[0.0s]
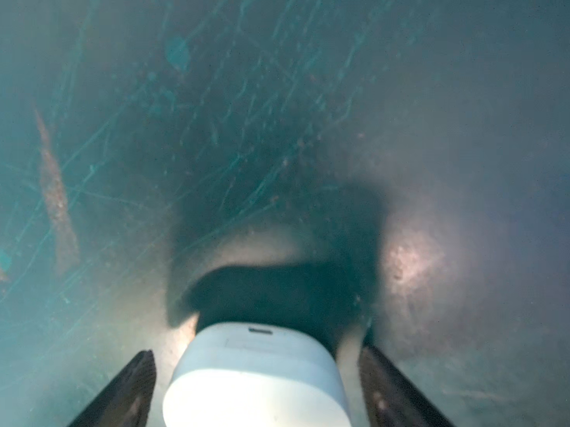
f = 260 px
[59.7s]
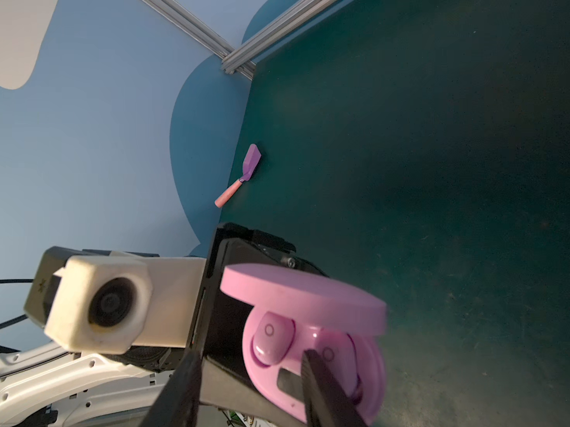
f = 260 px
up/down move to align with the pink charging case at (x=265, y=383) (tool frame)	1.2 centimeters down.
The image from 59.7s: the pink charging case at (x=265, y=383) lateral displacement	0.7 centimeters right.
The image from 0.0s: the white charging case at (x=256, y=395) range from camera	7.5 centimeters.
